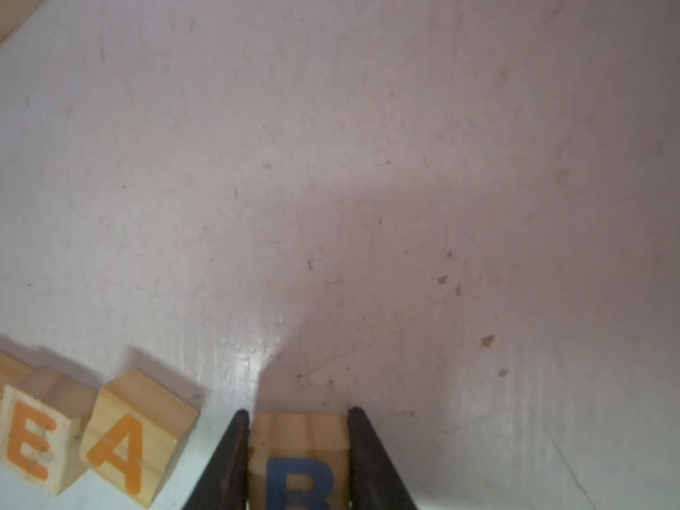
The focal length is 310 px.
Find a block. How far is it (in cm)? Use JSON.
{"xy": [142, 420], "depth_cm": 10.5}
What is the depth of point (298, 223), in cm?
9.8
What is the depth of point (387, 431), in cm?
10.2
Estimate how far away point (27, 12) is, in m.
0.103
